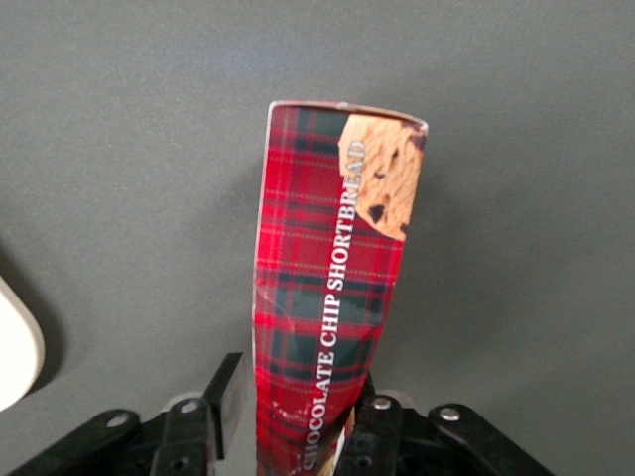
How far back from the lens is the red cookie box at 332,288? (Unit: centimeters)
10.5
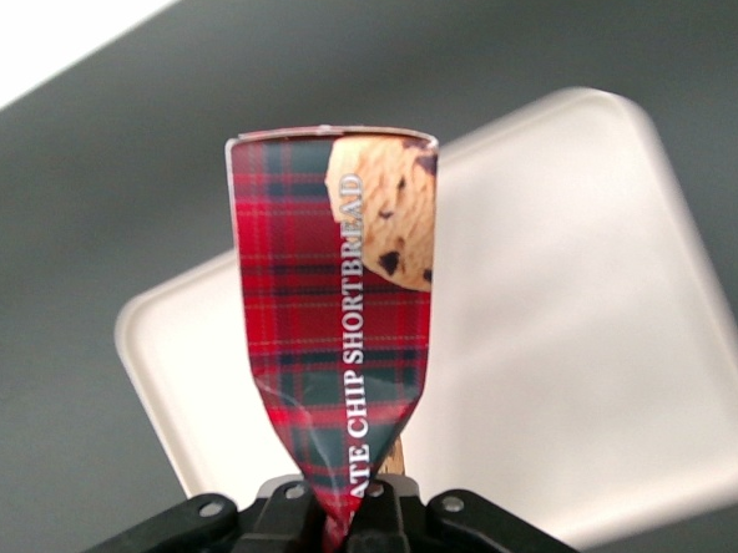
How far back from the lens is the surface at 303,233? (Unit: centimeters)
10.0
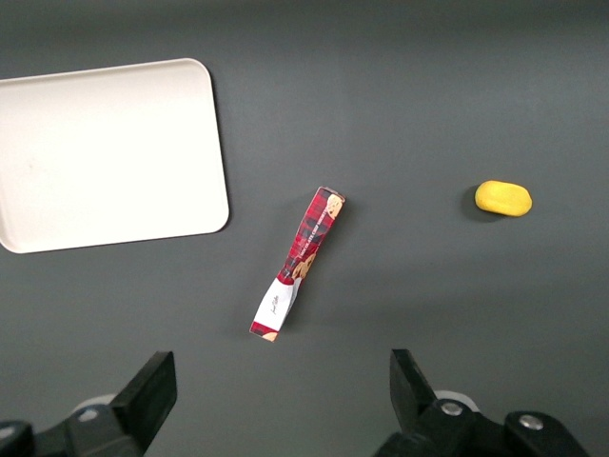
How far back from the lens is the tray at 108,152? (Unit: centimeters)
58.6
